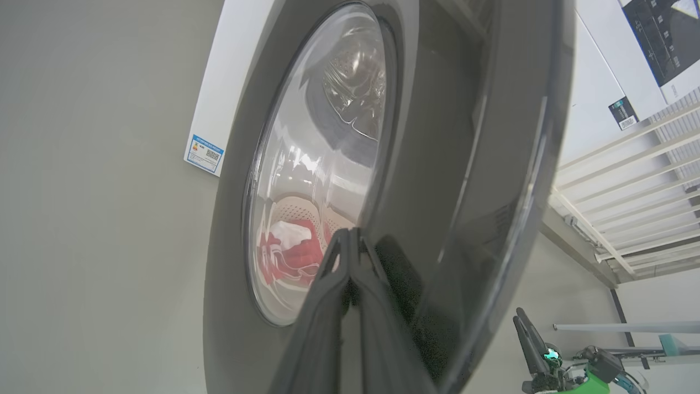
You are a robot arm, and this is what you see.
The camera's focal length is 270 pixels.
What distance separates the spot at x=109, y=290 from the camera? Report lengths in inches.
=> 19.9 in
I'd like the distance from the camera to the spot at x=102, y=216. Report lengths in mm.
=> 542 mm
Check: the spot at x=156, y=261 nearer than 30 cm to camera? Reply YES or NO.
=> NO
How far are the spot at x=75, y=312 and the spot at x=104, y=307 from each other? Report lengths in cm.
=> 4.2 cm
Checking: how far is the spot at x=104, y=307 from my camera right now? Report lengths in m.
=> 0.492 m
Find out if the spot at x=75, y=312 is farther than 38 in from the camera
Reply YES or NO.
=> NO
